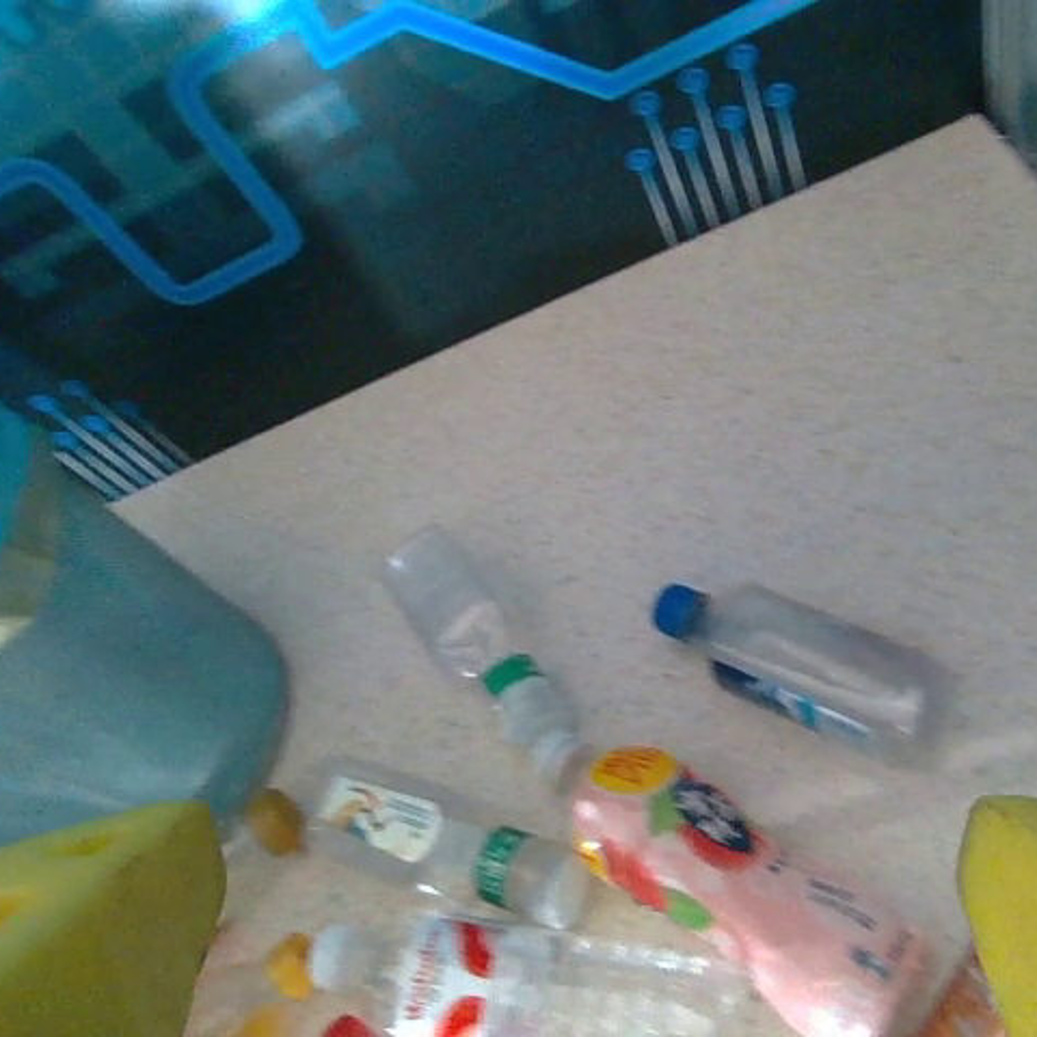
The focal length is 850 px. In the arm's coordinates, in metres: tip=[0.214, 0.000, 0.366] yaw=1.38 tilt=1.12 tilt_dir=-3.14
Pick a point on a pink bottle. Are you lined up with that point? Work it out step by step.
Pink bottle: pixel (828, 955)
Spot straight below the gripper: below the image
Error right in the image ≈ -0.016 m
Error up in the image ≈ 0.031 m
Image right, in the arm's axes = (cos(yaw), sin(yaw)) = (cos(1.38), sin(1.38)) = (0.190, 0.982)
Image up, in the arm's axes = (-sin(yaw), cos(yaw)) = (-0.982, 0.190)
Move = error right × image right + error up × image up = -0.016 × (0.190, 0.982) + 0.031 × (-0.982, 0.190) = (-0.033, -0.010) m
Target = tip + move = (0.214, 0.000) + (-0.033, -0.010) = (0.181, -0.010) m
Distance to move = √((-0.033)² + (-0.010)²) = 0.034 m
Lined up (within 0.02 m)? 0.034 ≥ 0.02, so no
